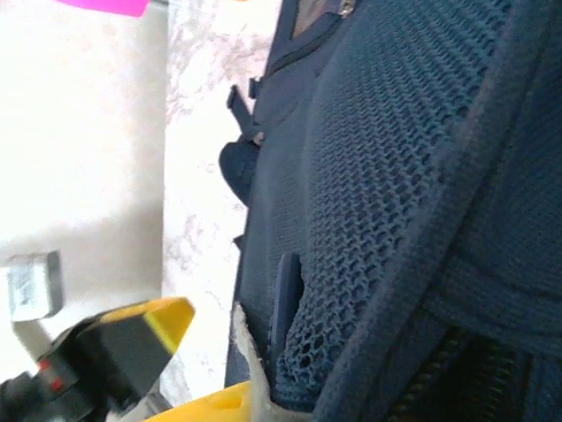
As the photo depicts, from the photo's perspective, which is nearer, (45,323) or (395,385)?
(395,385)

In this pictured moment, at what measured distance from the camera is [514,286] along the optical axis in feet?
0.204

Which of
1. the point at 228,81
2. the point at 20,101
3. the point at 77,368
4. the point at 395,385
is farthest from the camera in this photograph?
the point at 20,101

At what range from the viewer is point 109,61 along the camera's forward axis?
2.531 ft

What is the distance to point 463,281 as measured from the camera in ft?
0.194

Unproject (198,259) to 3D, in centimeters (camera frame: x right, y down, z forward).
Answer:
(-11.4, 6.7, 62.2)

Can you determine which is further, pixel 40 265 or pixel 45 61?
pixel 45 61

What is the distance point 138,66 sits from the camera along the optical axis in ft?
2.617

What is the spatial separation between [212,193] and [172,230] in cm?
16.3

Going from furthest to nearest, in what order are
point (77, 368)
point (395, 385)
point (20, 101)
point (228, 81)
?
1. point (20, 101)
2. point (228, 81)
3. point (77, 368)
4. point (395, 385)

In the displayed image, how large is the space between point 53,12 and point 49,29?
28 mm

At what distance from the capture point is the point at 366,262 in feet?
0.209

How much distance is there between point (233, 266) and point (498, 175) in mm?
478

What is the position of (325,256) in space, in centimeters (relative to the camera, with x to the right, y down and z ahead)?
(0.7, 0.7, 7.0)

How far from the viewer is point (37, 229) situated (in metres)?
0.718

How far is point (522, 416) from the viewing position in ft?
0.213

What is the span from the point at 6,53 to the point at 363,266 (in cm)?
79.7

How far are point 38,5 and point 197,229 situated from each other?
44.0 cm

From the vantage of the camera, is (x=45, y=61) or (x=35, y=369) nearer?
(x=35, y=369)

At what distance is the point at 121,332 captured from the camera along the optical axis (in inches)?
11.74

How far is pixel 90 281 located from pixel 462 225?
0.794 metres

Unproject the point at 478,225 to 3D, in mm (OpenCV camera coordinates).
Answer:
(26, 2, 60)

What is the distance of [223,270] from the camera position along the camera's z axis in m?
0.551
